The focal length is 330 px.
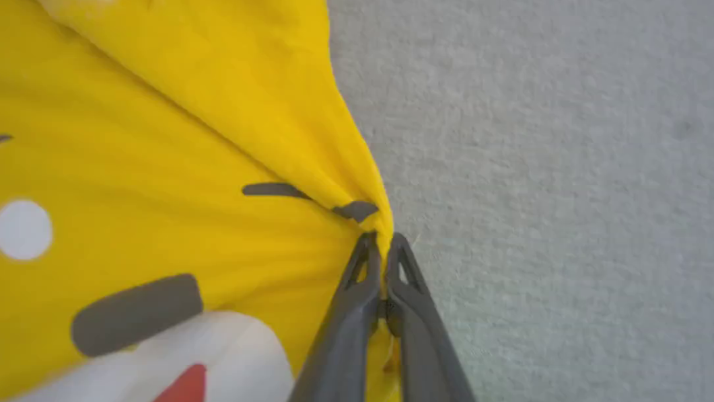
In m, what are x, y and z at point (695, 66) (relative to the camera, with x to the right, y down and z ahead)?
(0.151, -0.060, 0.135)

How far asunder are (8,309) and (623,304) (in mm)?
194

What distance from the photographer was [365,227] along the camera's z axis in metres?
0.103

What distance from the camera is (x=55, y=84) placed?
0.343ft

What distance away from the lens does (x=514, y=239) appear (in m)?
0.106

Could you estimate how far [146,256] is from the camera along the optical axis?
0.335ft

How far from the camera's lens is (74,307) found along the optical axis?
9.8 centimetres

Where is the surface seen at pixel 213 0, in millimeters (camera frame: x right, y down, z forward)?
(-50, -69, 115)

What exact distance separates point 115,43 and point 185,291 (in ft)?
0.270

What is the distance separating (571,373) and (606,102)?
0.330 ft

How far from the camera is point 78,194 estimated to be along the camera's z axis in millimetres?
102

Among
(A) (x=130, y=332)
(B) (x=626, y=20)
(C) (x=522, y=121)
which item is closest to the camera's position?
(A) (x=130, y=332)

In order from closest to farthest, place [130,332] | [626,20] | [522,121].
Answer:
1. [130,332]
2. [522,121]
3. [626,20]

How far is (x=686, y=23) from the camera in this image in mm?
142

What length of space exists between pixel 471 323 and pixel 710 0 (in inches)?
8.20

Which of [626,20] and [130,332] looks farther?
[626,20]

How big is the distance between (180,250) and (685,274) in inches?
6.83

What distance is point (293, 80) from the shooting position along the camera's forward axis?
0.111 metres

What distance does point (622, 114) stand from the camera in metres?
0.122

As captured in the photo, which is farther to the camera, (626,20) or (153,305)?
(626,20)

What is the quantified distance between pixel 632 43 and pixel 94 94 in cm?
20.7

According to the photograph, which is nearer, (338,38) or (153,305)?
(153,305)

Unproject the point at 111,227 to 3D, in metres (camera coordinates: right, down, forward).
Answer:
(-0.077, 0.008, 0.102)
